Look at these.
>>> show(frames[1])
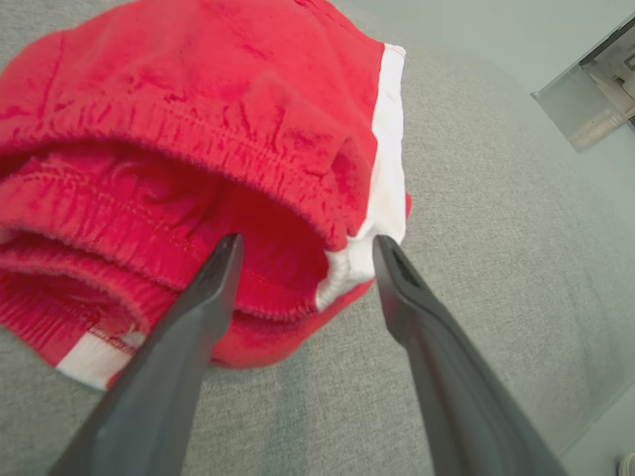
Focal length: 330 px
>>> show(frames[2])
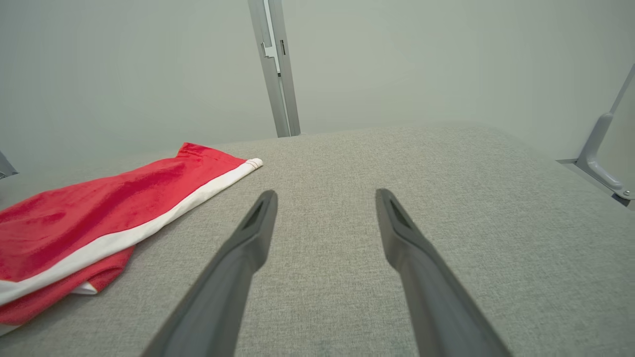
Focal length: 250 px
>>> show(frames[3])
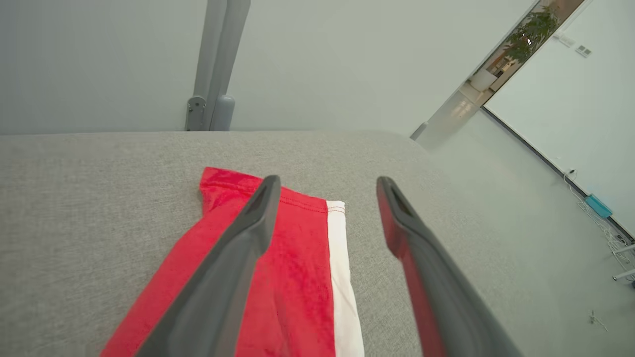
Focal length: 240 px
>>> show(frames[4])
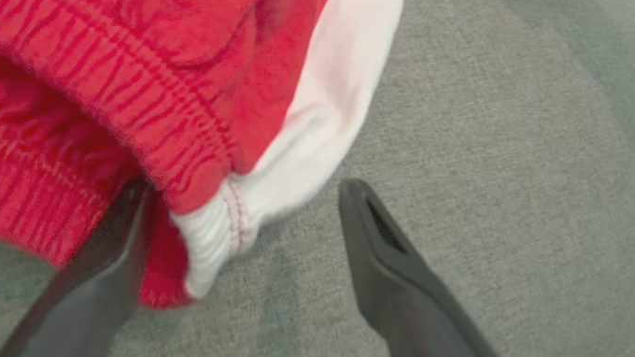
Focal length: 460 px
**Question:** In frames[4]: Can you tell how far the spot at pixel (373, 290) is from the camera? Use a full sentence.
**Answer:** Measured from the camera, the spot at pixel (373, 290) is 8.5 cm away.

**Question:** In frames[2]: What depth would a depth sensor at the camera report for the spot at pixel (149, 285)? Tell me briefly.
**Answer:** The spot at pixel (149, 285) sits 20.7 cm from the camera.

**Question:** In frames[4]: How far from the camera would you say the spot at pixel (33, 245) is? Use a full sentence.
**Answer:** The camera is separated from the spot at pixel (33, 245) by 8.0 cm.

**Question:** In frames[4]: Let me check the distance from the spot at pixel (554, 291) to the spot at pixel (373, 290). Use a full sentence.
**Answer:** The real-world distance between the spot at pixel (554, 291) and the spot at pixel (373, 290) is approximately 13.3 cm.

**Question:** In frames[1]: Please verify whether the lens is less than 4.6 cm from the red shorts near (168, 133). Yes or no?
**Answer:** no

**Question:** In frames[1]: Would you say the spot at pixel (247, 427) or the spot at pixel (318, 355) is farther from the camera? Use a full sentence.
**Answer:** When the spot at pixel (247, 427) and the spot at pixel (318, 355) are compared by camera distance, the farther is the spot at pixel (318, 355).

